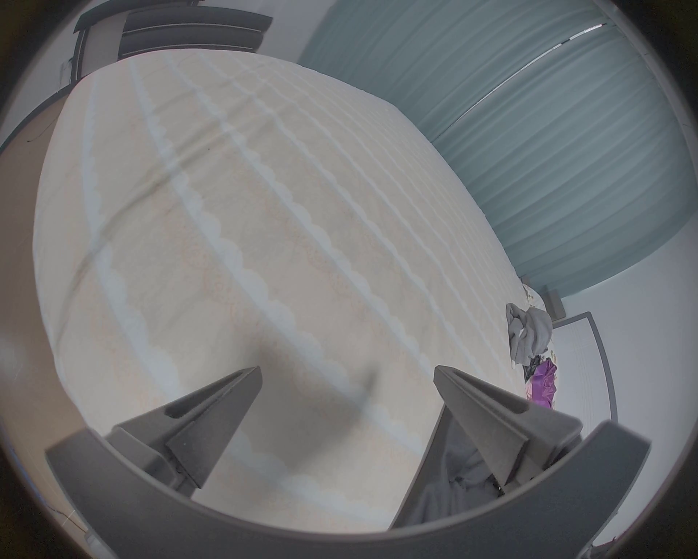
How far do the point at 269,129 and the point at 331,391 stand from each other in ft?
0.952

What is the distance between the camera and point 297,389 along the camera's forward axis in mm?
111

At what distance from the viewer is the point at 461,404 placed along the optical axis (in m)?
0.064

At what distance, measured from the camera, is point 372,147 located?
32.8 centimetres

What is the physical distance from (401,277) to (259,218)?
0.533 feet

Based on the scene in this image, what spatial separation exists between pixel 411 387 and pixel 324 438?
0.099 m

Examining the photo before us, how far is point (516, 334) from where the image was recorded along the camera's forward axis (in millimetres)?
389

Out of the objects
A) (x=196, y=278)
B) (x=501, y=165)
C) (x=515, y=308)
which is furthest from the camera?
(x=501, y=165)

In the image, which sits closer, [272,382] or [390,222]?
[272,382]

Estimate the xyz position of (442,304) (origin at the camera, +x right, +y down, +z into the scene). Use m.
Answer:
(0.133, 0.034, 0.249)

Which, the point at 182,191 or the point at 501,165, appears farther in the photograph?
the point at 501,165

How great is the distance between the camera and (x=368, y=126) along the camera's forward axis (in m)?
0.379

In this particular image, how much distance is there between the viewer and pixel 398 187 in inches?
12.34

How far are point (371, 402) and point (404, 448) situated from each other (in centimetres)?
6.3

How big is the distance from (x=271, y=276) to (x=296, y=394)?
0.274ft

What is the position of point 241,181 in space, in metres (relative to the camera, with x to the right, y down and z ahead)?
(-0.096, -0.088, 0.143)

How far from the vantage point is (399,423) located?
5.56 inches

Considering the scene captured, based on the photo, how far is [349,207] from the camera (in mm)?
211

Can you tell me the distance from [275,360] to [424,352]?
158 millimetres

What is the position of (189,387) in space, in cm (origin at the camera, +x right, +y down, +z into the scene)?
(-8.8, 5.9, 7.5)

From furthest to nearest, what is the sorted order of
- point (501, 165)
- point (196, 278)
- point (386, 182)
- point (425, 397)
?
point (501, 165), point (386, 182), point (425, 397), point (196, 278)

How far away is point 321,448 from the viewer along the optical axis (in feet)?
0.330
